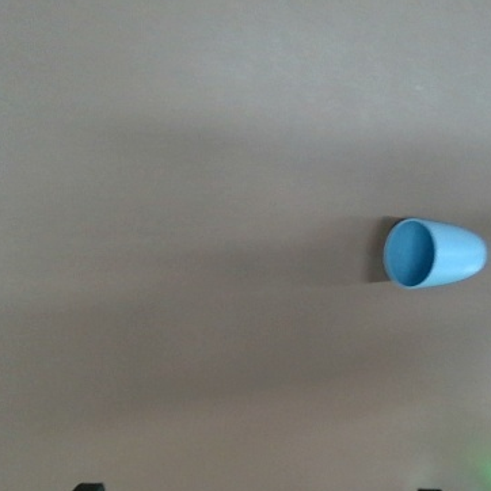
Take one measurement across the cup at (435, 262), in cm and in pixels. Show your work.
Real size: about 7.0 cm
Endpoints: (435, 221), (435, 285)
Size in pixels = 285 - 221 = 64 px
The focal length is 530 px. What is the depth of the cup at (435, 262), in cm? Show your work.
Distance from the camera = focal length * real size / size in pixels = 530 * 7.0 / 64 = 58.0 cm
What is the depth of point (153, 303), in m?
0.51
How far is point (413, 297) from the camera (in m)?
0.67
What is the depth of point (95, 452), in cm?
53.3
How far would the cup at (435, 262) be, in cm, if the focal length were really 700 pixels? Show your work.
Distance from the camera = focal length * real size / size in pixels = 700 * 7.0 / 64 = 76.6 cm
